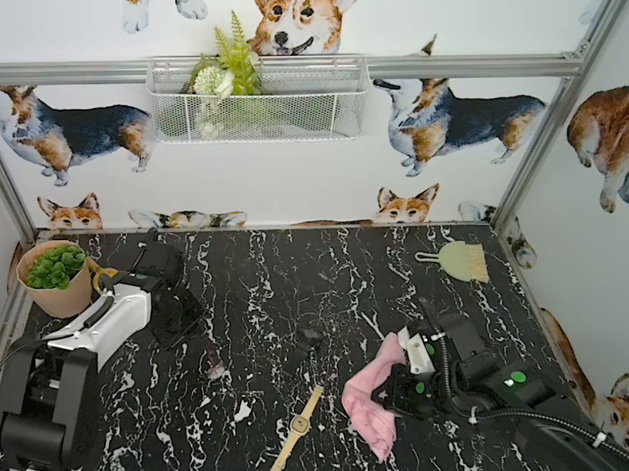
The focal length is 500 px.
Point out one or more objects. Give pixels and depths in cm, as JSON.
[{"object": "green fern white flower", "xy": [232, 71], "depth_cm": 83.4}, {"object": "terracotta pot green plant", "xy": [56, 273], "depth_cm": 96.8}]
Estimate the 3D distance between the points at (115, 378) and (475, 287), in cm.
81.1
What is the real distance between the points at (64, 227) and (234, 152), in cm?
49.0
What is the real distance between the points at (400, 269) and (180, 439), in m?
0.63
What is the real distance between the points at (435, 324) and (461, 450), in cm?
39.2
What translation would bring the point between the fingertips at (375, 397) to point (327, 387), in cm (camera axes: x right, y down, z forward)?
-5.2, 2.3, 16.3
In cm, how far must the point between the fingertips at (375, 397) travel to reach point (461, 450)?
22.3
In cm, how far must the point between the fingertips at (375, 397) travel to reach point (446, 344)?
22.4
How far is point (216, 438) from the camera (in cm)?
90.1
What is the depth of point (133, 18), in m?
0.88
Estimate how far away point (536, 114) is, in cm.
105.0
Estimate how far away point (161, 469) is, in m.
0.87
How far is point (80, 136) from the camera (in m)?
1.07
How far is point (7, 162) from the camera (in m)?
1.11
